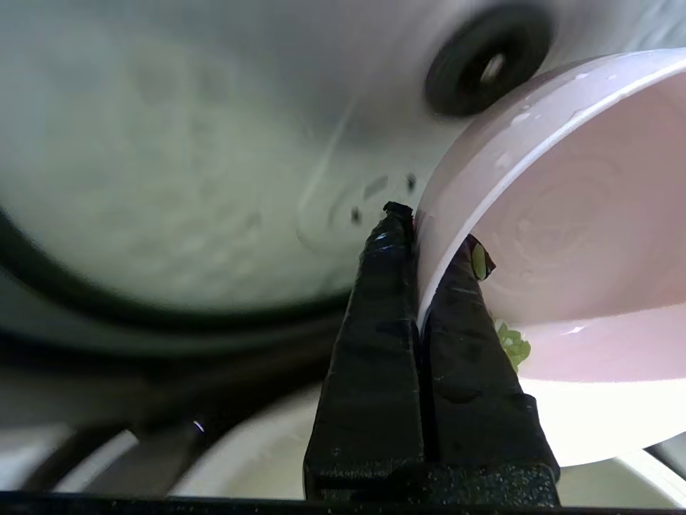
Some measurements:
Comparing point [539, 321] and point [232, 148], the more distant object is point [539, 321].
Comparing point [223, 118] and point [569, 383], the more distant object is point [569, 383].
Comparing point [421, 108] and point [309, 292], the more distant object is point [309, 292].
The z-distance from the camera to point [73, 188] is 9.8 cm.
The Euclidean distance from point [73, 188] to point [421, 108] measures 8.6 cm.
